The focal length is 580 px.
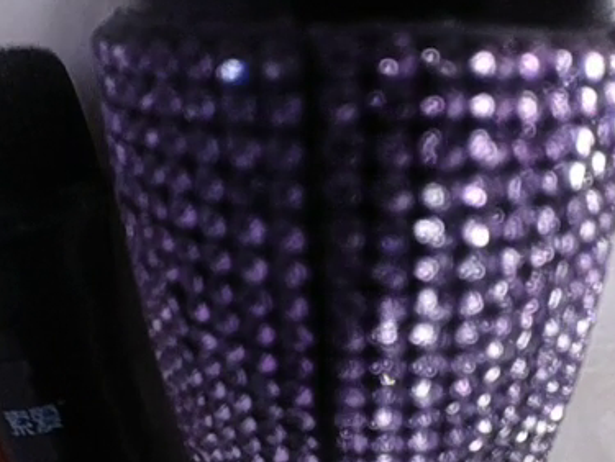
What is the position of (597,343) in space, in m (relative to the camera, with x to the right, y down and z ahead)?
(0.069, 0.027, 0.125)

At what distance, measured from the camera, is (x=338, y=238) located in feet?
0.141

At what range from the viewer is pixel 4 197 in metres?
0.095

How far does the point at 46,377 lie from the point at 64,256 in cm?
2.5

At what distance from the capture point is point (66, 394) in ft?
0.347

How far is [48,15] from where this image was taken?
12.9 centimetres

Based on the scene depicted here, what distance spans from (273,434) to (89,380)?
0.231 feet

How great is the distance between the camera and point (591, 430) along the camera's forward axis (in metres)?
0.130

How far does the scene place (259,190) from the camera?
44mm

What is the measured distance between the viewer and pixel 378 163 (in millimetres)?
41

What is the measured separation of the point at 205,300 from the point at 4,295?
69mm

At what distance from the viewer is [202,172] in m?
0.045

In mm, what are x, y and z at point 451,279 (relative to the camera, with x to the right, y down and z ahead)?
(11, 4, 43)

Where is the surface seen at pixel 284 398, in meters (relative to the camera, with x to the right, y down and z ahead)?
(-0.002, 0.015, 0.049)

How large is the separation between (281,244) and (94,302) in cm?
7.6

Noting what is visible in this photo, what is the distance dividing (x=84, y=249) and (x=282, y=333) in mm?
71

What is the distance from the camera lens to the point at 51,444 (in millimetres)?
107
